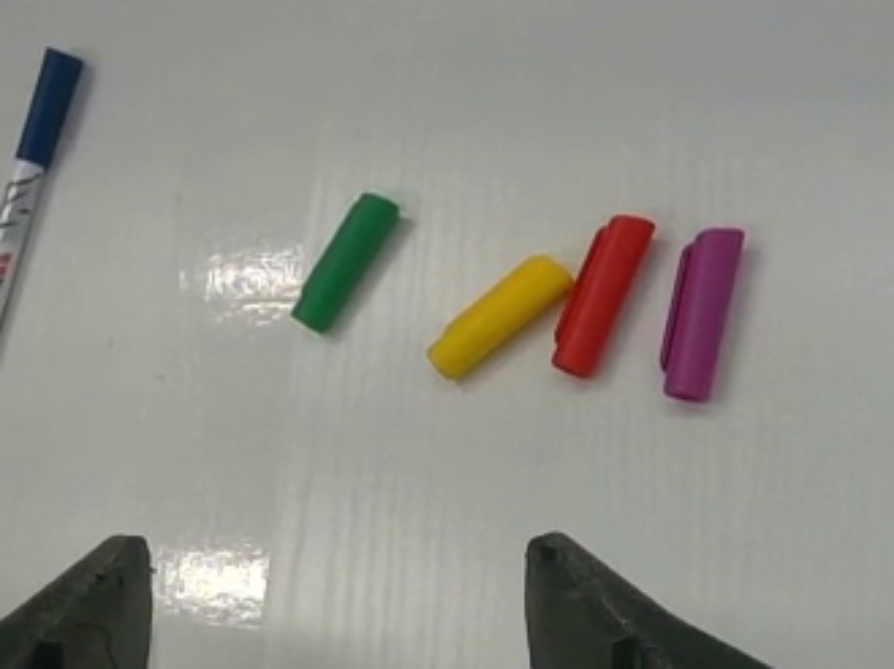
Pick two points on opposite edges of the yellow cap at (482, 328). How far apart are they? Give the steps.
Real span ≈ 4.2 cm
Edge pixels: (436, 368), (561, 264)
Span in the image = √((561 - 436)² + (368 - 264)²) = 163 px
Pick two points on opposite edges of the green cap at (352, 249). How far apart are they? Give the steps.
Real span ≈ 4.2 cm
Edge pixels: (304, 325), (385, 200)
Span in the image = √((385 - 304)² + (325 - 200)²) = 149 px
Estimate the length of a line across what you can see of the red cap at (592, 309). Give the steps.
Real span ≈ 4.1 cm
Edge pixels: (568, 370), (631, 217)
Span in the image = √((631 - 568)² + (370 - 217)²) = 165 px
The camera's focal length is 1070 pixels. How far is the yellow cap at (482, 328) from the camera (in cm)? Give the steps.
Distance = focal length · real span / span in the image = 1070 · 4.2 / 163 = 27.6 cm
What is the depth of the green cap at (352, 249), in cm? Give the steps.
Distance = focal length · real span / span in the image = 1070 · 4.2 / 149 = 30.2 cm
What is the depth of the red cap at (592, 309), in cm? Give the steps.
Distance = focal length · real span / span in the image = 1070 · 4.1 / 165 = 26.6 cm
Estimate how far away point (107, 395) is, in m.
0.336
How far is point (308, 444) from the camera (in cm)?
30.4
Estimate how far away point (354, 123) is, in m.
0.315
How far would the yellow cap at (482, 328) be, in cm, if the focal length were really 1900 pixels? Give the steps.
Distance = focal length · real span / span in the image = 1900 · 4.2 / 163 = 49.0 cm
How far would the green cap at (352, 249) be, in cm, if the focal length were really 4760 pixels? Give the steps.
Distance = focal length · real span / span in the image = 4760 · 4.2 / 149 = 134.2 cm
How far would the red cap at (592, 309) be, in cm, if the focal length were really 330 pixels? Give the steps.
Distance = focal length · real span / span in the image = 330 · 4.1 / 165 = 8.2 cm
